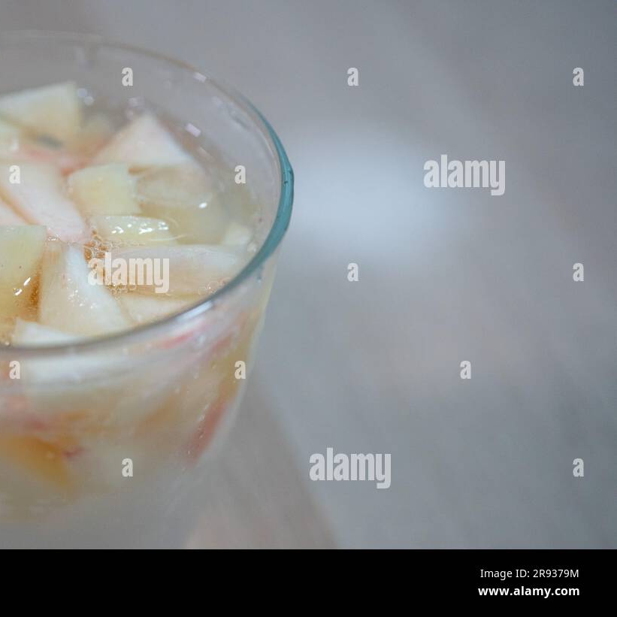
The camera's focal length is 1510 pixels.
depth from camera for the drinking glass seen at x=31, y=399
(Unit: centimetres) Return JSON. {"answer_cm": 22.6}
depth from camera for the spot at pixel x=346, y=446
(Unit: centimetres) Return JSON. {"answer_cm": 32.2}
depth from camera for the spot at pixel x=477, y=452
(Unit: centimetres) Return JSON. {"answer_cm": 31.9}
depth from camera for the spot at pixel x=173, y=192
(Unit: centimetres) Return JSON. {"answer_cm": 28.0}
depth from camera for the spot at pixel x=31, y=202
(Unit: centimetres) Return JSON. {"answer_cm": 26.8}
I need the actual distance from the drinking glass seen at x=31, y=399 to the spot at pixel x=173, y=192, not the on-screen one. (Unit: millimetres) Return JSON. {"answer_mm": 68}
